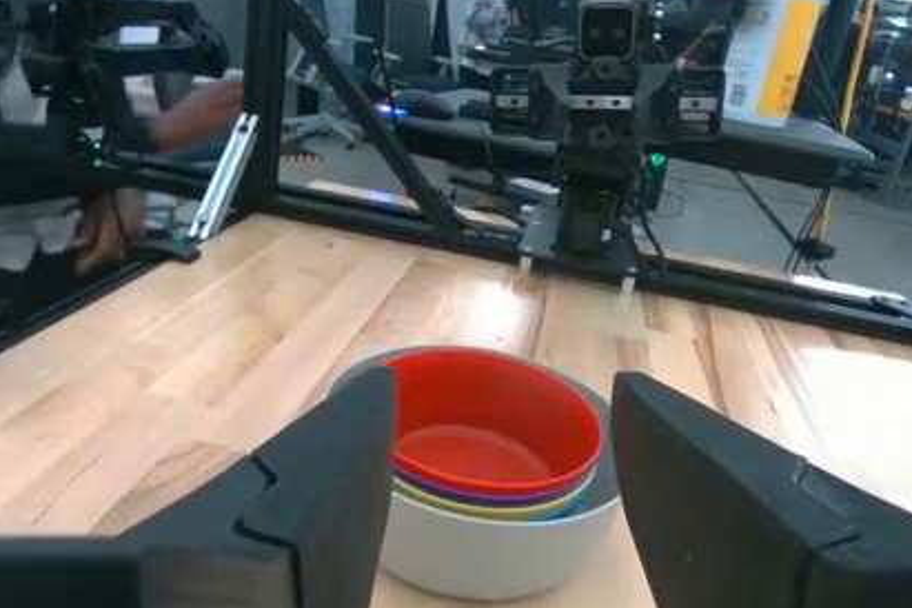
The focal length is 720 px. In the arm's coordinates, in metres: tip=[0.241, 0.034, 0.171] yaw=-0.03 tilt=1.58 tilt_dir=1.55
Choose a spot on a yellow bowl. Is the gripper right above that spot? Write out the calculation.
Yellow bowl: pixel (542, 511)
Going straight down, the gripper lands: below the image
Error right in the image ≈ 0.050 m
Error up in the image ≈ 0.161 m
Image right, in the arm's axes = (cos(yaw), sin(yaw)) = (cos(-0.03), sin(-0.03)) = (1.000, -0.030)
Image up, in the arm's axes = (-sin(yaw), cos(yaw)) = (0.030, 1.000)
Move = error right * image right + error up * image up = 0.050 * (1.000, -0.030) + 0.161 * (0.030, 1.000) = (0.055, 0.160) m
Goal = tip + move = (0.241, 0.034) + (0.055, 0.160) = (0.296, 0.194) m
Length of the move = sqrt(0.055^2 + 0.160^2) = 0.169 m
Lined up (within 0.02 m)? 0.169 >= 0.02, so no
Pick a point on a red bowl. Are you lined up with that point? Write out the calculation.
Red bowl: pixel (498, 424)
Going straight down, the gripper lands: below the image
Error right in the image ≈ 0.039 m
Error up in the image ≈ 0.256 m
Image right, in the arm's axes = (cos(yaw), sin(yaw)) = (cos(-0.03), sin(-0.03)) = (1.000, -0.030)
Image up, in the arm's axes = (-sin(yaw), cos(yaw)) = (0.030, 1.000)
Move = error right * image right + error up * image up = 0.039 * (1.000, -0.030) + 0.256 * (0.030, 1.000) = (0.047, 0.255) m
Goal = tip + move = (0.241, 0.034) + (0.047, 0.255) = (0.288, 0.289) m
Length of the move = sqrt(0.047^2 + 0.255^2) = 0.259 m
Lined up (within 0.02 m)? 0.259 >= 0.02, so no
